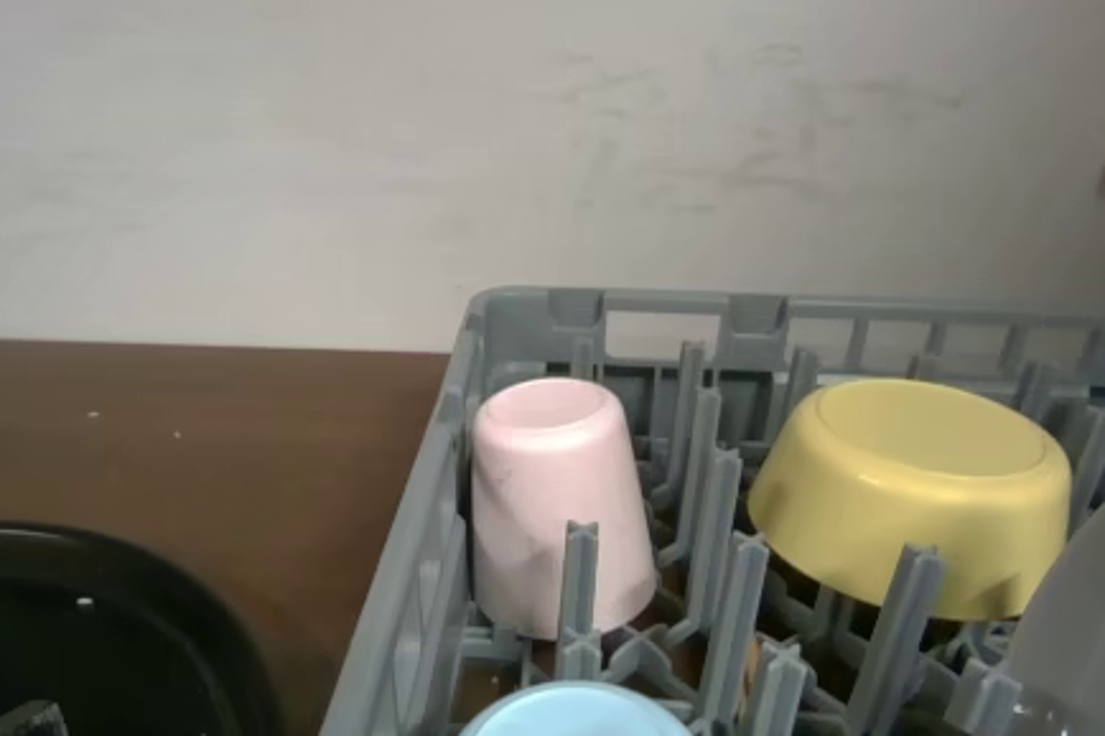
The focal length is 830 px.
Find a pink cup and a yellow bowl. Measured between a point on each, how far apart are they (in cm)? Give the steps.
Pink cup: at (553, 459), depth ≈ 29.8 cm
Yellow bowl: at (910, 462), depth ≈ 29.4 cm
Difference across the image ≈ 12.7 cm
Depth difference = 29.8 − 29.4 = 0.4 cm
Total distance = √(difference across the image² + depth difference²) = √(12.7² + 0.4²) = 12.7 cm
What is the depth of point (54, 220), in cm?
62.2
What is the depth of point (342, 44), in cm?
54.1
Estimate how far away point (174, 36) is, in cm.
55.0
